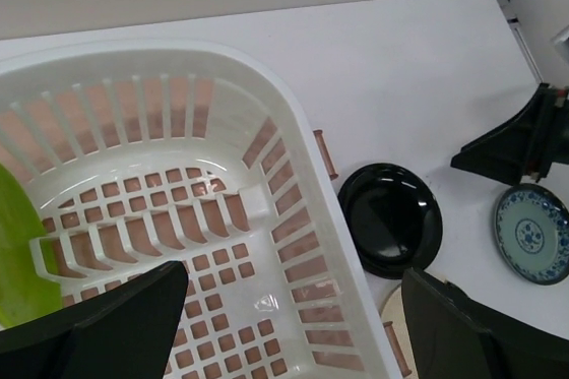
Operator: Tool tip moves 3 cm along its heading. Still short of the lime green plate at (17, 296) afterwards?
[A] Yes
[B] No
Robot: [A]
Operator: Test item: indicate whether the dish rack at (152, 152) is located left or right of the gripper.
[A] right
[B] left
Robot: [B]
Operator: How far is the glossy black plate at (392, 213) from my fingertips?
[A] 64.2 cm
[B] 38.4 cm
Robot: [B]
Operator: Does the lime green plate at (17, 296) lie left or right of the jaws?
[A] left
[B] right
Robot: [A]
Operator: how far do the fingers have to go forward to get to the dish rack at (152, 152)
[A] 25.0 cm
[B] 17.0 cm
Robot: [A]
